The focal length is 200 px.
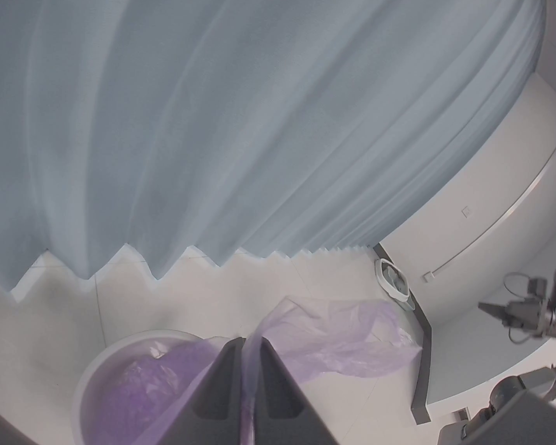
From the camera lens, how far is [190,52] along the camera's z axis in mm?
221

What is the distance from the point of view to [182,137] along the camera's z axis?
0.295 metres

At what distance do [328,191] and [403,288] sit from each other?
1558 mm

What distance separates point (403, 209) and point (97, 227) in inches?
63.42

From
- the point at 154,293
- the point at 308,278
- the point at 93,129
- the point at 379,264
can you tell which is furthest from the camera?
the point at 379,264

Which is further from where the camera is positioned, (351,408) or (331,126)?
(351,408)

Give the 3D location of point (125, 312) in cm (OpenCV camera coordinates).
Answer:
(-34.9, 21.1, 35.8)

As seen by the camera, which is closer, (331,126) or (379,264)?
(331,126)

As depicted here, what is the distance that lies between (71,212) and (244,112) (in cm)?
29.5

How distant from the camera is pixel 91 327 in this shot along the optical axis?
0.281m

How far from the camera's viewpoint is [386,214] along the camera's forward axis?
1.218 metres

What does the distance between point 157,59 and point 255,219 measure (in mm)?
399

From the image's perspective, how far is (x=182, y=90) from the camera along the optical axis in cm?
25.7

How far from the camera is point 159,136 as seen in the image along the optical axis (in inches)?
11.54

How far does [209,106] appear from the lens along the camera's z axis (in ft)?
0.869

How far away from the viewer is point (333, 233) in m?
1.011

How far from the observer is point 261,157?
17.55 inches

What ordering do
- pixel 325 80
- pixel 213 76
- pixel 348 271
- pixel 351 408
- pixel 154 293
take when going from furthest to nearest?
1. pixel 348 271
2. pixel 351 408
3. pixel 154 293
4. pixel 325 80
5. pixel 213 76

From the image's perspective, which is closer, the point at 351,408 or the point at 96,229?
the point at 96,229

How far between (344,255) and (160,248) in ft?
4.168

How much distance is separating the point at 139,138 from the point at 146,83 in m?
0.092

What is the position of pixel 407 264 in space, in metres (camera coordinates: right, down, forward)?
(1.275, 0.387, 1.803)

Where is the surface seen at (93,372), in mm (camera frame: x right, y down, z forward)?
(-190, 160, 123)
